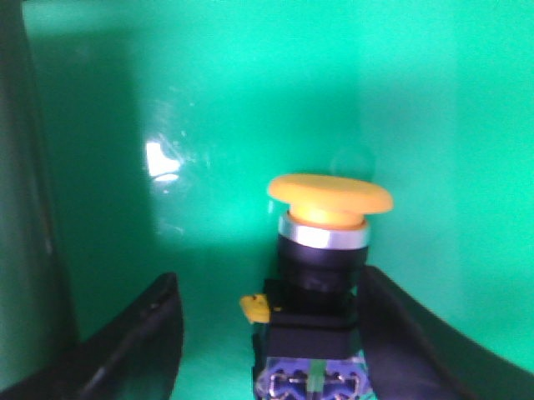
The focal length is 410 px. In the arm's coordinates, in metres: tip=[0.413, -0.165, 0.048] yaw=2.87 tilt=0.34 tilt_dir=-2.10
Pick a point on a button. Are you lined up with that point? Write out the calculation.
Button: at (326, 249)
Spot straight below the gripper: (272, 302)
Offset right in the image ~ 0.016 m
Offset up in the image ~ 0.015 m
Image right, in the arm's axes = (cos(yaw), sin(yaw)) = (cos(2.87), sin(2.87)) = (-0.963, 0.268)
Image up, in the arm's axes = (-sin(yaw), cos(yaw)) = (-0.268, -0.963)
Move = offset right * image right + offset up * image up = 0.016 * (-0.963, 0.268) + 0.015 * (-0.268, -0.963) = (-0.019, -0.010) m
Target = tip + move = (0.413, -0.165) + (-0.019, -0.010) = (0.394, -0.175) m
Length of the move = sqrt((-0.019)**2 + (-0.010)**2) = 0.021 m
Lined up (within 0.02 m)? 0.021 >= 0.02, so no
